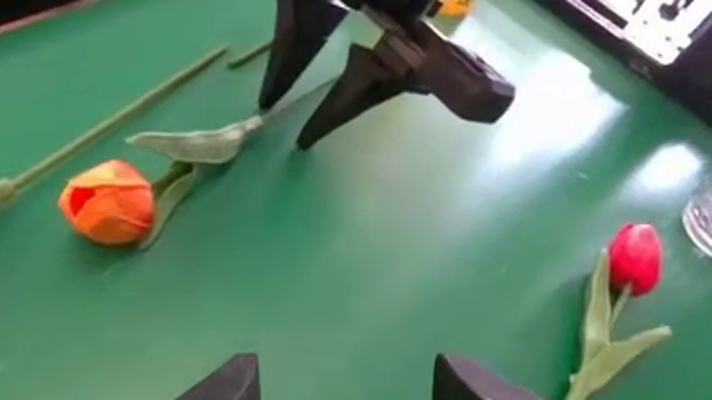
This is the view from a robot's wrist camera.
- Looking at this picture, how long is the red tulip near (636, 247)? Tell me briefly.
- About 45 millimeters.
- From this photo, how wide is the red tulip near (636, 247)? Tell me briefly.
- Maybe 30 millimeters.
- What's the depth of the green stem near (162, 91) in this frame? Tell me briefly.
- Estimated at 333 millimeters.
